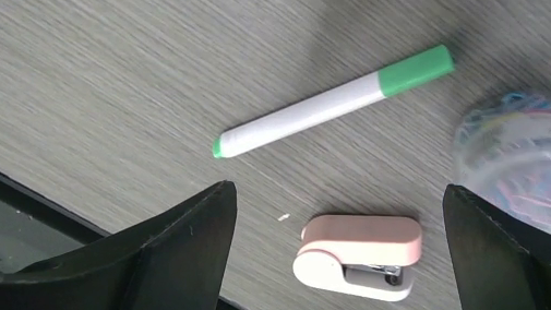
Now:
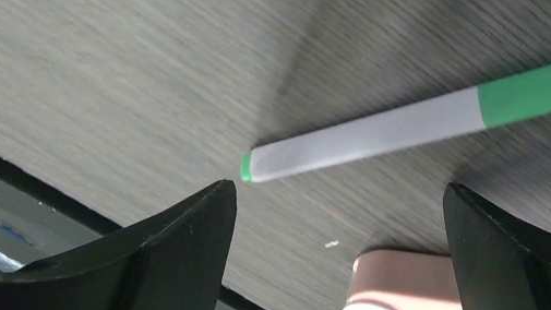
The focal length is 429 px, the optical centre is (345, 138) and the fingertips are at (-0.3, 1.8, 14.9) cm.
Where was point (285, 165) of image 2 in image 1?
[245, 144]
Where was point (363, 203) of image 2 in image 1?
[307, 174]
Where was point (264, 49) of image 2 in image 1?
[233, 53]
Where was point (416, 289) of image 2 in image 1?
[350, 237]
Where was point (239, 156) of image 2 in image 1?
[210, 142]
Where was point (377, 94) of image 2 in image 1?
[313, 82]
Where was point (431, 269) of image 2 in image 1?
[362, 224]
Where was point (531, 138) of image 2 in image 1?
[416, 107]
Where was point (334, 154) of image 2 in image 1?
[281, 130]
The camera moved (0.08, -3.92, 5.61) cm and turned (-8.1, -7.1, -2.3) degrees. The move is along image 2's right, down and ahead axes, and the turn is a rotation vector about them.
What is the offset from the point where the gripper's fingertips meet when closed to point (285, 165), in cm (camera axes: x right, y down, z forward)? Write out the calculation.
Match in image 1: (245, 144)
Lens distortion: small
With the camera's turn undone = (245, 144) rotated by (8.1, 7.1, 2.3) degrees = (300, 81)
Disparity in y = 81 − 165 = -84 px
Pixels from centre = 81 − 138 = -57 px
Depth = (focal length × move down − pixels from centre × move ahead) ÷ disparity = (429 × (-3.92) − (-57) × 5.61) ÷ (-84) = (-1681.68 − (-319.77)) ÷ (-84) = -1361.91 ÷ (-84) = 16.2 cm
Right of the camera = (x − centre x) × depth ÷ focal length = (285 − 345) × 16.2 ÷ 429 = -2.3 cm
Down from the camera = (y − centre y) × depth ÷ focal length = (165 − 138) × 16.2 ÷ 429 = 1.0 cm
From the fingertips = (right, down, depth) − fingertips = (-2.3, 1.0, 16.2) − (-0.3, 1.8, 14.9) = (-2.0, -0.8, 1.3) cm
Would the fingertips close on that exact spot? maybe
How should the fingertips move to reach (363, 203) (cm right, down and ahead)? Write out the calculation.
Match in image 1: (307, 174)
Lens distortion: small
With the camera's turn undone = (307, 174) rotated by (8.1, 7.1, 2.3) degrees = (360, 113)
Disparity in y = 113 − 203 = -90 px
Pixels from centre = 113 − 138 = -25 px
Depth = (focal length × move down − pixels from centre × move ahead) ÷ disparity = (429 × (-3.92) − (-25) × 5.61) ÷ (-90) = (-1681.68 − (-140.25)) ÷ (-90) = -1541.43 ÷ (-90) = 17.1 cm
Right of the camera = (x − centre x) × depth ÷ focal length = (363 − 345) × 17.1 ÷ 429 = 0.7 cm
Down from the camera = (y − centre y) × depth ÷ focal length = (203 − 138) × 17.1 ÷ 429 = 2.6 cm
From the fingertips = (right, down, depth) − fingertips = (0.7, 2.6, 17.1) − (-0.3, 1.8, 14.9) = (1.0, 0.8, 2.2) cm
Would the fingertips close on that exact spot? no
